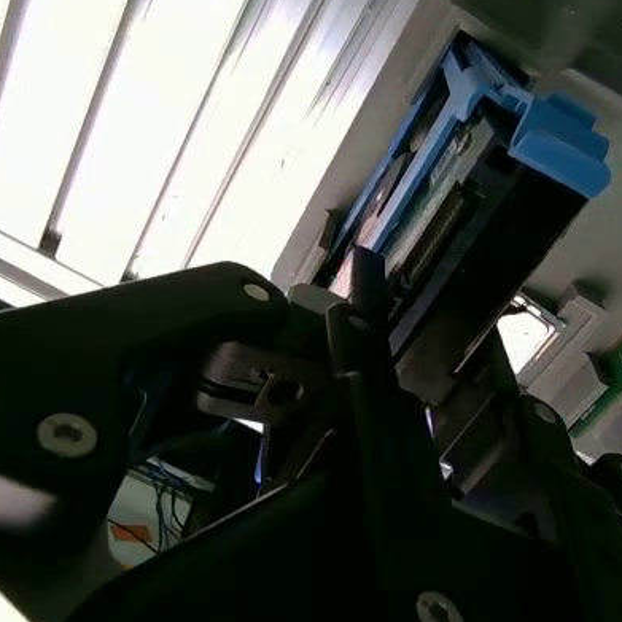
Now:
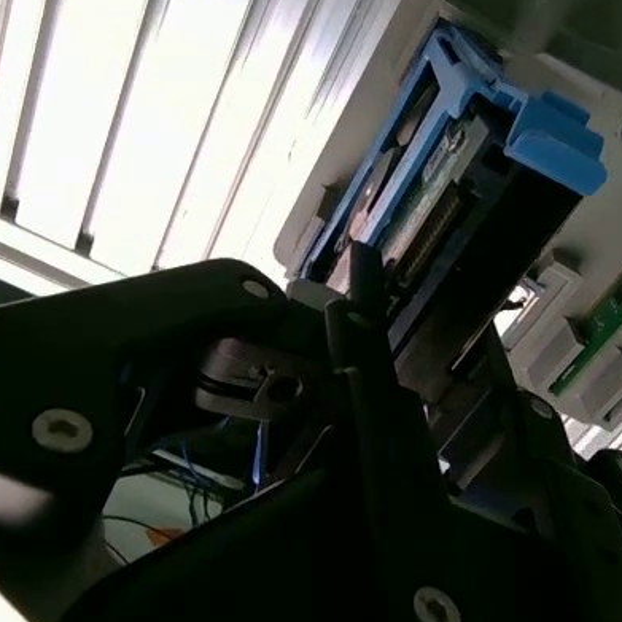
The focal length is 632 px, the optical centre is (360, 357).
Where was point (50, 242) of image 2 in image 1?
[11, 239]
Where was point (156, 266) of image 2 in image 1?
[130, 271]
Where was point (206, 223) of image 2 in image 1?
[188, 227]
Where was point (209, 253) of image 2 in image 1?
[189, 262]
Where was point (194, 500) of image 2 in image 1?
[162, 498]
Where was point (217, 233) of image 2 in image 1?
[199, 240]
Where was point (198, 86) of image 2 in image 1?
[186, 78]
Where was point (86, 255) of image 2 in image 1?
[52, 255]
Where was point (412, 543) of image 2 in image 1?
on the gripper
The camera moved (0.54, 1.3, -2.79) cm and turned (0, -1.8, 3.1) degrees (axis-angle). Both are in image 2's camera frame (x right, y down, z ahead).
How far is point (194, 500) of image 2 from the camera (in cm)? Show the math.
Match in image 1: (162, 498)
Lens distortion: small
Corrected for the turn = (162, 498) rotated by (0, 1.8, -3.1) degrees = (191, 507)
Parallax in y = 507 − 500 = 7 px, too small to triangulate
Depth ≈ 132.8 cm
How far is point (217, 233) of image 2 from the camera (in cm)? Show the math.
Match in image 1: (199, 240)
Lens distortion: small
Corrected for the turn = (199, 240) rotated by (0, 1.8, -3.1) degrees = (214, 249)
Parallax in y = 249 − 233 = 16 px
Pixels from centre = 249 − 357 = -108 px
Depth = (focal length × move down − pixels from centre × move ahead) ÷ parallax = (632 × 1.3 − (-108) × (-2.79)) ÷ 16 = (821.6 − 301.32) ÷ 16 = 520.28 ÷ 16 = 32.5 cm
